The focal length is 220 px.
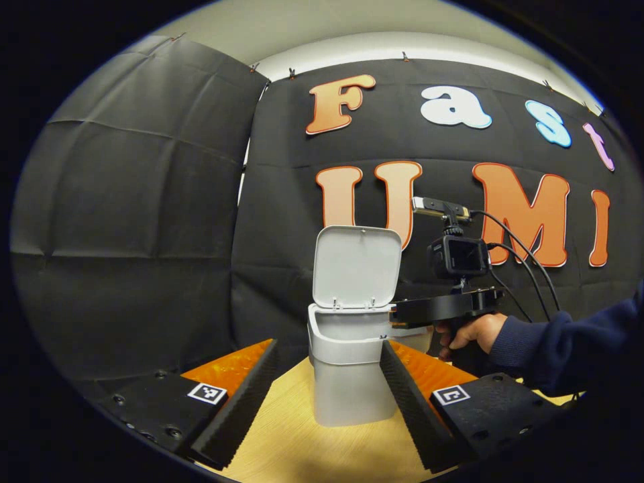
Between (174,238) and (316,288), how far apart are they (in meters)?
0.46

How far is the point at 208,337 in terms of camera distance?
621 millimetres

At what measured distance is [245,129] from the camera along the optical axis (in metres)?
0.75

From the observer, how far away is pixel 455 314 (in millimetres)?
171

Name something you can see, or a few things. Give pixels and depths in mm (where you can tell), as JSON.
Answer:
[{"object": "lid", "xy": [357, 266], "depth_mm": 496}, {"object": "dark blue sleeve", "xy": [561, 349]}, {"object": "bin", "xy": [347, 389], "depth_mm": 286}, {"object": "wooden desktop", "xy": [296, 443]}]

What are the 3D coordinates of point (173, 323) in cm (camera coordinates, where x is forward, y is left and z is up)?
(51.1, 47.2, -28.6)

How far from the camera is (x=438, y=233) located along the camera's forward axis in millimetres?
547

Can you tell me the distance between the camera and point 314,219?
73.8 cm

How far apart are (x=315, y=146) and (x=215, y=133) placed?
15.06 inches

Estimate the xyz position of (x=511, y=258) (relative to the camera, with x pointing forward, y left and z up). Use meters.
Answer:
(0.446, -0.555, -0.054)

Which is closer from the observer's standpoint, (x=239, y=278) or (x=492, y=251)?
(x=492, y=251)

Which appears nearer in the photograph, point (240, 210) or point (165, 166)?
point (165, 166)

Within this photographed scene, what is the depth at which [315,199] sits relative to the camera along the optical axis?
73.4cm

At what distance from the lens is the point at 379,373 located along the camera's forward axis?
0.29 m

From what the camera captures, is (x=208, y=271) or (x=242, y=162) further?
(x=242, y=162)

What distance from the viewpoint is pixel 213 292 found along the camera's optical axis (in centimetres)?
66.8

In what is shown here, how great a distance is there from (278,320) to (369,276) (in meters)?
0.46

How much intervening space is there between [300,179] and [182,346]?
79.0cm
